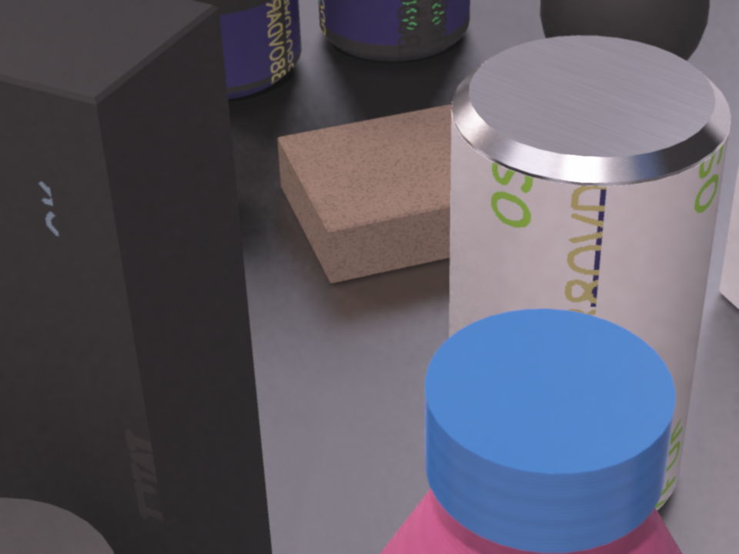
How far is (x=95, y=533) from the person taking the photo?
10.79 inches

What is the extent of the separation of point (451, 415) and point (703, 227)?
0.18 metres

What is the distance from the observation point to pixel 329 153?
50.7 centimetres

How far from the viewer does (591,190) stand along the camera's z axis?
316mm

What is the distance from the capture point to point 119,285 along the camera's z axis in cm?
25.8

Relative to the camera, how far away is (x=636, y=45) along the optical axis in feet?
1.17

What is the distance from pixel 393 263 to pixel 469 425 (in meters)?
0.32

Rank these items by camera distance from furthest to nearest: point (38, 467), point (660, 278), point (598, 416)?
point (660, 278) > point (38, 467) > point (598, 416)

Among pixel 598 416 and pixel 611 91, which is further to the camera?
pixel 611 91

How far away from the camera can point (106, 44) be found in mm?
250

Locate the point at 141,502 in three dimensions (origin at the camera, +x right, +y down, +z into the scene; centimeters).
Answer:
(-4.7, 4.6, 29.3)

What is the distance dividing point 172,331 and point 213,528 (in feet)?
0.20

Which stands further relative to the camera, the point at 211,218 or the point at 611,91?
the point at 611,91

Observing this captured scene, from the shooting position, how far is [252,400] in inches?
12.49

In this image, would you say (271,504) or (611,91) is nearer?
(611,91)

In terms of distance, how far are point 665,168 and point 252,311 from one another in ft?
0.62

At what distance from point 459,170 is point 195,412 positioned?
91 millimetres

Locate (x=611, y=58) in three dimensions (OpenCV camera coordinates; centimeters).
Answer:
(6.0, -5.4, 35.2)

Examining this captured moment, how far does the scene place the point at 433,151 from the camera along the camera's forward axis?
0.51m

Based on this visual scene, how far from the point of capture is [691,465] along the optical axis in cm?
41.0

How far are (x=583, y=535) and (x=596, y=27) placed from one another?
15.81 inches

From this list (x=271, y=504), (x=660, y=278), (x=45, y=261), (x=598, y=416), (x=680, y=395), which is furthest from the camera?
(x=271, y=504)

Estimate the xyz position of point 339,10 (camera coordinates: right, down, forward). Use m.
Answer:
(-0.012, -0.112, 0.599)
